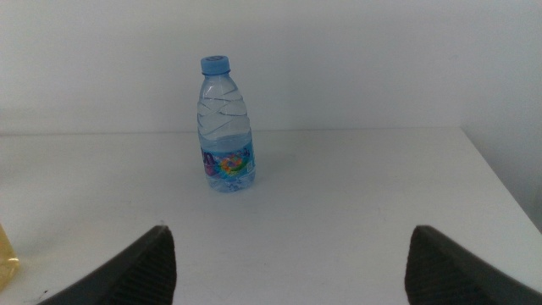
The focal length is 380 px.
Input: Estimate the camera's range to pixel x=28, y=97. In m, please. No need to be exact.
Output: Roughly 0.68 m.
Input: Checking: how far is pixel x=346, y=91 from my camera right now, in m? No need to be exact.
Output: Roughly 0.62 m.
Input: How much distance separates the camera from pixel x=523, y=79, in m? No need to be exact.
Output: Roughly 0.58 m.
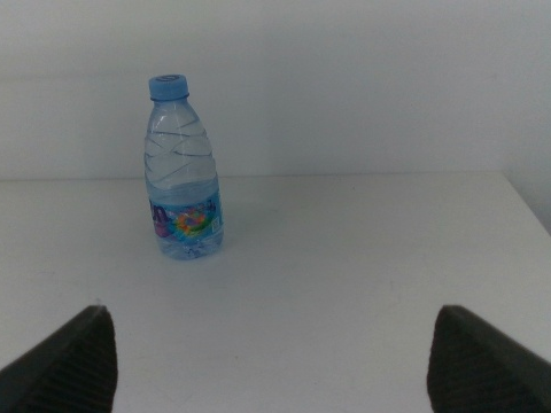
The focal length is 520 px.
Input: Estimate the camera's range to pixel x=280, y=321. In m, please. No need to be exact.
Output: Roughly 0.40 m.
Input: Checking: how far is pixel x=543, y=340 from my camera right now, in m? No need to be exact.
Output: Roughly 0.38 m.
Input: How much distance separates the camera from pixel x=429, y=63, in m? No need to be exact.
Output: Roughly 0.59 m.
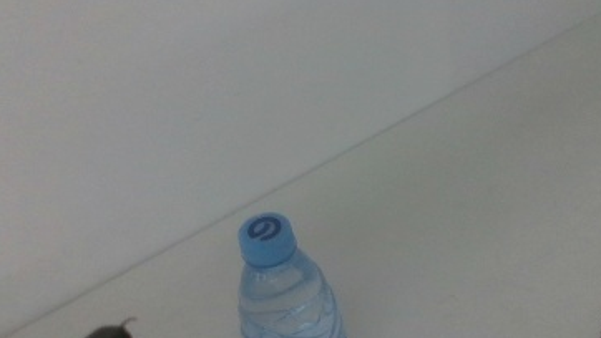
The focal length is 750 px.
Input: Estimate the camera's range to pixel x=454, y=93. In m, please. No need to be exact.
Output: Roughly 0.79 m.
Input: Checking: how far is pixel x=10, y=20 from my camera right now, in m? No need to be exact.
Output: Roughly 0.53 m.
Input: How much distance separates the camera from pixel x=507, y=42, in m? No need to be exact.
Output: Roughly 0.80 m.
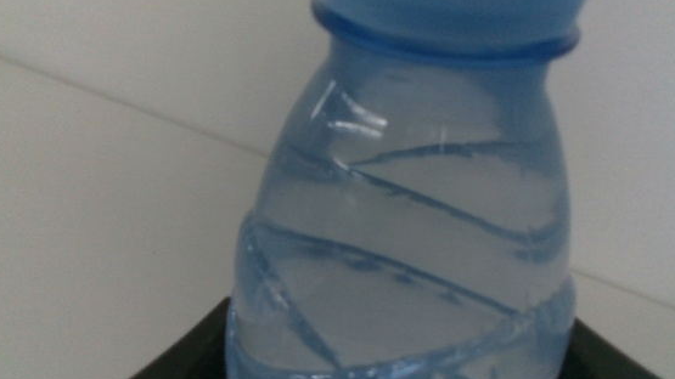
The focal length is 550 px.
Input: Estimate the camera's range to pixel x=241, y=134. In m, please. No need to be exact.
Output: Roughly 0.34 m.
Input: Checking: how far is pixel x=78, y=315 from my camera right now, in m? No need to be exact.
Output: Roughly 0.22 m.
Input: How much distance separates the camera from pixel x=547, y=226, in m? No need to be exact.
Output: Roughly 0.27 m.
